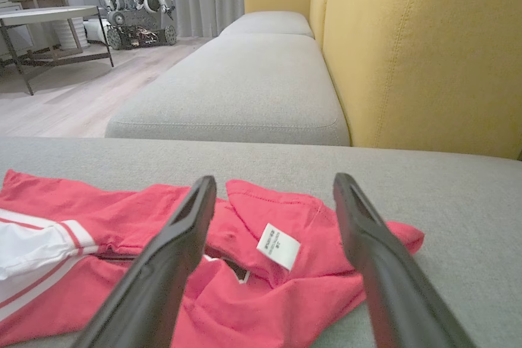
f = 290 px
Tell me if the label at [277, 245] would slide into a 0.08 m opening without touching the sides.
Yes
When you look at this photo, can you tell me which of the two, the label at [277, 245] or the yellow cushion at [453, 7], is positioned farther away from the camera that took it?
The yellow cushion
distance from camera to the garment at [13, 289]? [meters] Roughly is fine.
0.22 m
